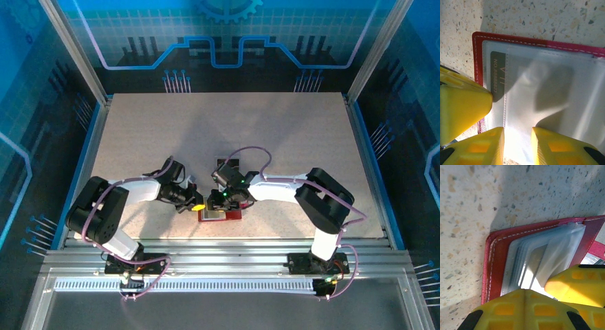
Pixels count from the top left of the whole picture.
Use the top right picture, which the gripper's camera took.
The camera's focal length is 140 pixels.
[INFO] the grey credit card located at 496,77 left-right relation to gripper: Left
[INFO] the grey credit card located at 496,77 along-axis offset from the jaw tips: 1.0 in
